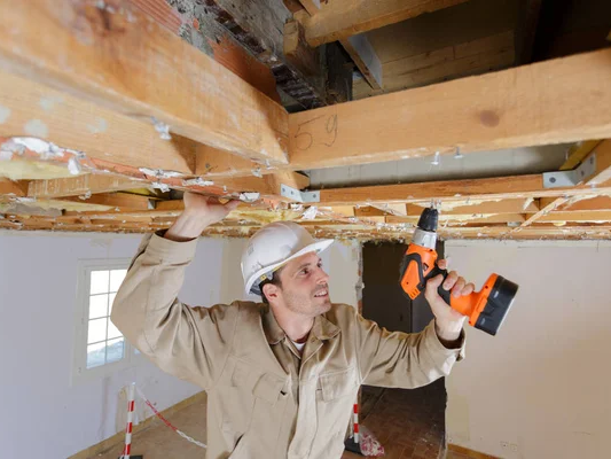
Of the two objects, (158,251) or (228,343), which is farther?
(228,343)

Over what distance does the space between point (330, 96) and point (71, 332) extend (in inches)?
158

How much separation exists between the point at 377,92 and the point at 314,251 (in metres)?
0.64

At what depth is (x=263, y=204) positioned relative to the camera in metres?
1.18

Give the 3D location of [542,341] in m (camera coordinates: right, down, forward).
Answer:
(2.46, 1.16, 3.47)

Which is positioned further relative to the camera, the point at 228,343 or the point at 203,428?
the point at 203,428

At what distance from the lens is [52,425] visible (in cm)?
354

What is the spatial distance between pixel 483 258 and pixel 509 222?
7.58 feet

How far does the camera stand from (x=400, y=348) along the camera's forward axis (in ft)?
4.40

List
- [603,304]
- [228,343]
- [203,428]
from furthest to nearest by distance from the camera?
[203,428] > [603,304] > [228,343]

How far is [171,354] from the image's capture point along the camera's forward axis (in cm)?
115

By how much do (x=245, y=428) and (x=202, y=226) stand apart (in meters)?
0.75

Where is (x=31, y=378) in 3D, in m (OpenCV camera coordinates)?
(-2.63, 1.43, 3.44)

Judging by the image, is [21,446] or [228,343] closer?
[228,343]

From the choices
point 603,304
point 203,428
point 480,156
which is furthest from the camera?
point 203,428

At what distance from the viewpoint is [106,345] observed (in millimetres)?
4039

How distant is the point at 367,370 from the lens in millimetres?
1396

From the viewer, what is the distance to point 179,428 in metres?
4.31

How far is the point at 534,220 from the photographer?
160 cm

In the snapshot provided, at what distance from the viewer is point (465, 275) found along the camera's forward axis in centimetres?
381

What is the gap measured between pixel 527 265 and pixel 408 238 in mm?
1309

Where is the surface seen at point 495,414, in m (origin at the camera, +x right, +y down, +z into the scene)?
(2.05, 1.99, 3.62)

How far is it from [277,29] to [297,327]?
41.2 inches
